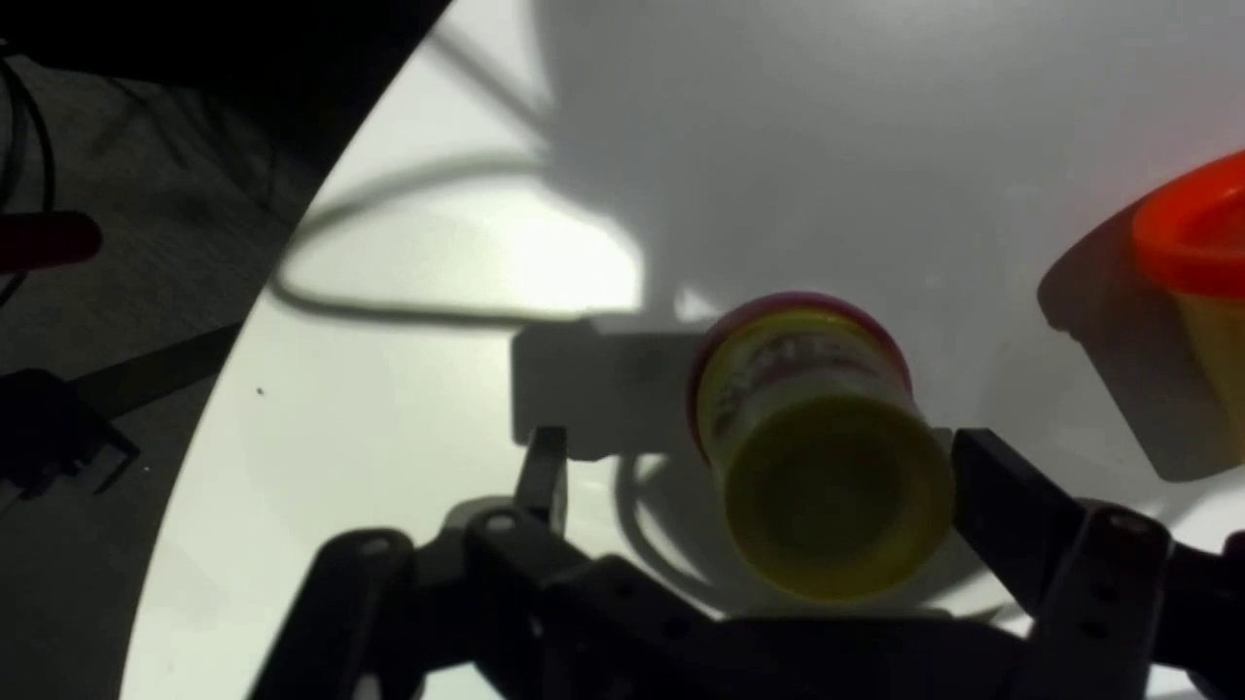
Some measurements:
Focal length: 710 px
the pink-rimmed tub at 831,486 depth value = 12.1 centimeters
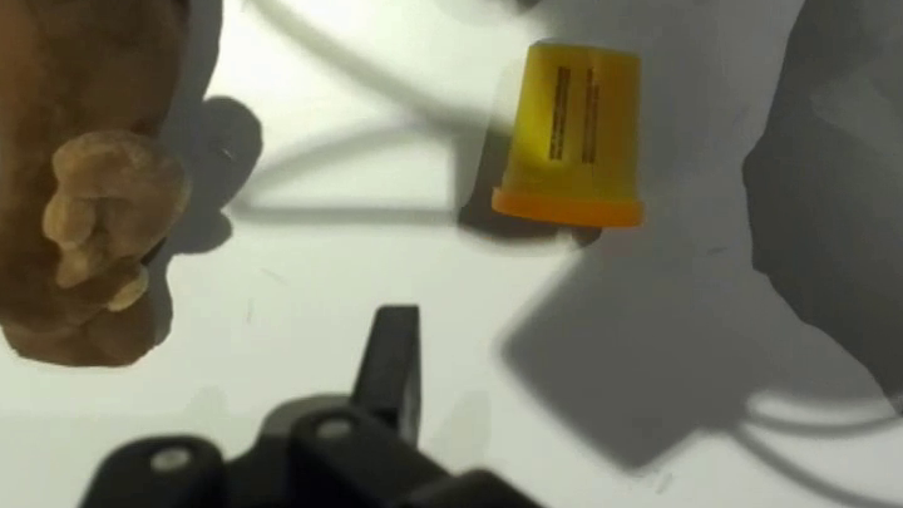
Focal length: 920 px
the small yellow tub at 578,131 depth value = 30.1 centimeters
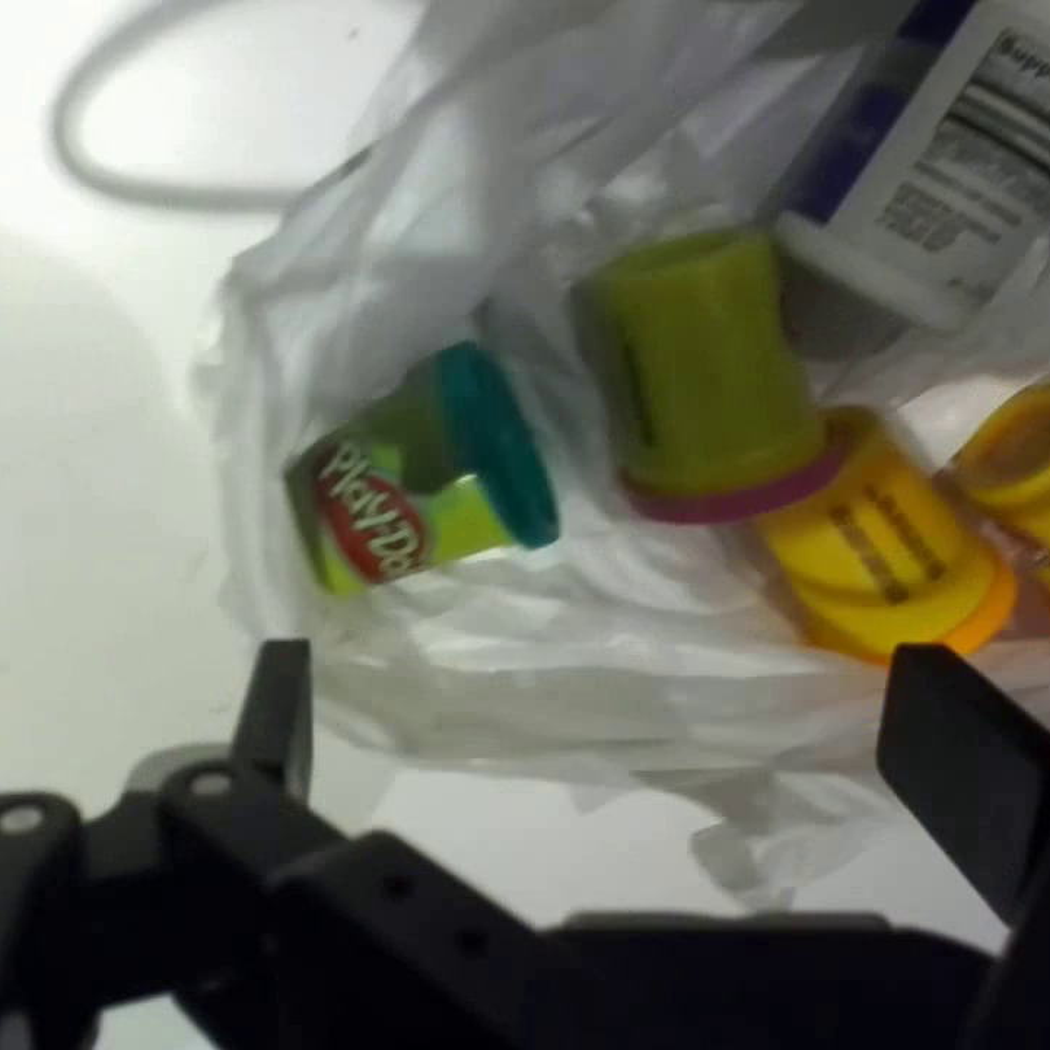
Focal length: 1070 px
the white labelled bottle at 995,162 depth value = 20.8 centimeters
